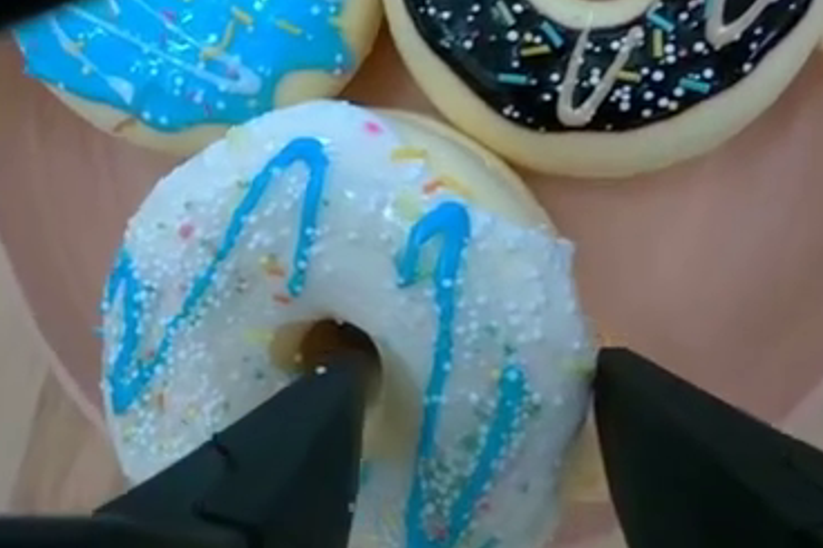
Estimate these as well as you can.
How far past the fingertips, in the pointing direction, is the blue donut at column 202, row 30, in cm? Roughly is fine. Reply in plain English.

Looks like 5 centimeters.

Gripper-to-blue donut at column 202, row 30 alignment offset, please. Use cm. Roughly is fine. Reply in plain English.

I'd say 5 centimeters left and 5 centimeters up.

